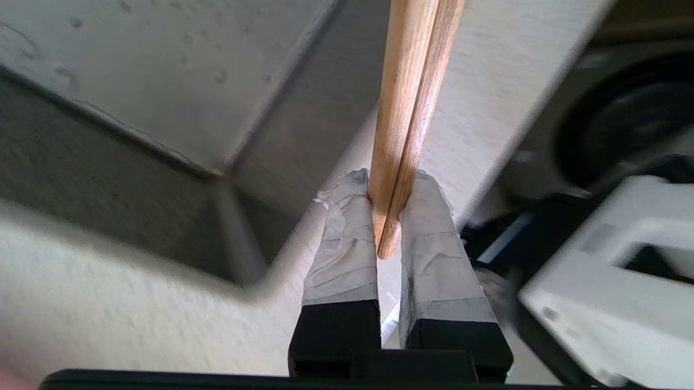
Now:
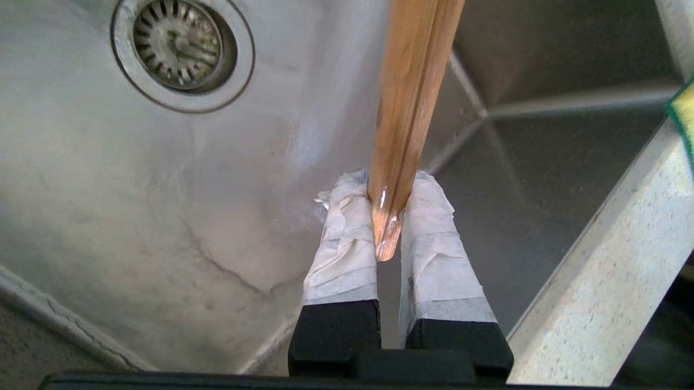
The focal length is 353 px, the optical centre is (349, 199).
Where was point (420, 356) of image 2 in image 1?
on the gripper
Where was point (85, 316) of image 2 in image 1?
[58, 89]
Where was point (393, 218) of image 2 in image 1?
moved
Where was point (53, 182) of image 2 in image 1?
out of view
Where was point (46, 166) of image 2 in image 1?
out of view
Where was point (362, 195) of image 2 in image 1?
moved
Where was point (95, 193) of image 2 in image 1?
out of view
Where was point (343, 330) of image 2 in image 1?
on the gripper
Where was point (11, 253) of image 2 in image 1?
out of view
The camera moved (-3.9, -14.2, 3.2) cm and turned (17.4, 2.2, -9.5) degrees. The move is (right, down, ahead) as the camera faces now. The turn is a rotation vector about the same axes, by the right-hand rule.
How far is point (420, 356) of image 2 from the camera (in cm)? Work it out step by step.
Match in image 1: it moves with the camera, so can't triangulate
Depth ≈ 6.5 cm
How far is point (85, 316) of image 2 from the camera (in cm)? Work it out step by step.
Match in image 1: (58, 89)
Lens distortion: small
With the camera's turn undone = (58, 89) rotated by (-17.4, -2.2, 9.5) degrees = (68, 152)
Shift in y = 152 − 316 = -164 px
Pixels from centre = 152 − 199 = -47 px
Depth = (focal length × move down − pixels from centre × move ahead) / shift = (353 × (-14.2) − (-47) × 3.2) / (-164) = (-5012.6 − (-150.4)) / (-164) = -4862.2 / (-164) = 29.6 cm
